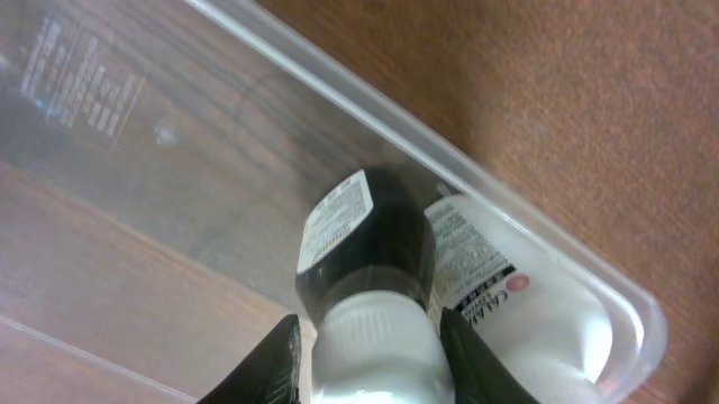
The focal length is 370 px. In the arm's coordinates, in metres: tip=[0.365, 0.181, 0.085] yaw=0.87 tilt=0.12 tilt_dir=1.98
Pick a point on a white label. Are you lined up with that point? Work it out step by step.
White label: at (340, 212)
Going straight down, the gripper lands at: (347, 211)
Gap right in the picture ≈ -0.004 m
Gap up in the picture ≈ 0.017 m
Picture right, in the arm's axes = (cos(yaw), sin(yaw)) = (cos(0.87), sin(0.87)) = (0.645, 0.764)
Picture up, in the arm's axes = (-sin(yaw), cos(yaw)) = (-0.764, 0.645)
Move = gap right × picture right + gap up × picture up = -0.004 × (0.645, 0.764) + 0.017 × (-0.764, 0.645) = (-0.016, 0.008) m
New position = tip + move = (0.365, 0.181) + (-0.016, 0.008) = (0.349, 0.189) m
Distance to move = √((-0.016)² + 0.008²) = 0.018 m
Lined up (within 0.02 m)? 0.018 < 0.02, so yes
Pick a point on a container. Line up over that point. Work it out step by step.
Container: at (188, 124)
Going straight down, the gripper lands at: (347, 211)
Gap right in the picture ≈ -0.072 m
Gap up in the picture ≈ 0.044 m
Picture right, in the arm's axes = (cos(yaw), sin(yaw)) = (cos(0.87), sin(0.87)) = (0.645, 0.764)
Picture up, in the arm's axes = (-sin(yaw), cos(yaw)) = (-0.764, 0.645)
Move = gap right × picture right + gap up × picture up = -0.072 × (0.645, 0.764) + 0.044 × (-0.764, 0.645) = (-0.080, -0.027) m
New position = tip + move = (0.365, 0.181) + (-0.080, -0.027) = (0.285, 0.154) m
Distance to move = √((-0.080)² + (-0.027)²) = 0.084 m
Lined up to begin with (within 0.02 m)? 0.084 ≥ 0.02, so no
